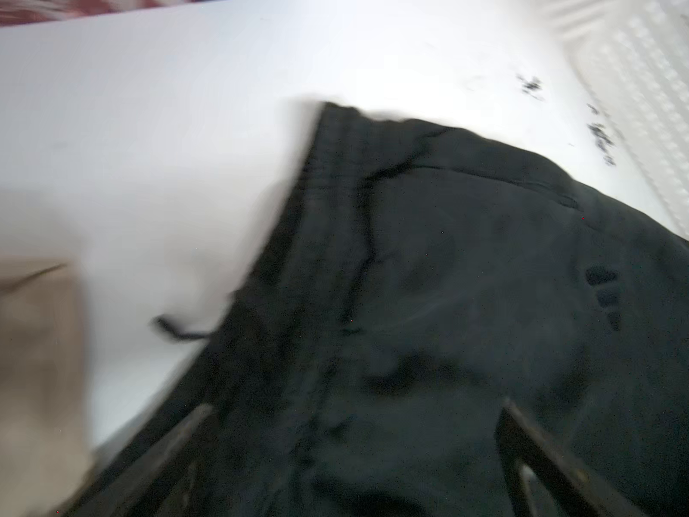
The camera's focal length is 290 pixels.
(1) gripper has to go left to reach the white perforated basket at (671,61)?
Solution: No.
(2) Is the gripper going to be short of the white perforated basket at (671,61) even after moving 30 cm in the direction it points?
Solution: No.
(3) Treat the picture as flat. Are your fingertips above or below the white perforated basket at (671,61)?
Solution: Below.
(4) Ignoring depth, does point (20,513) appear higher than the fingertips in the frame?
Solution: No.
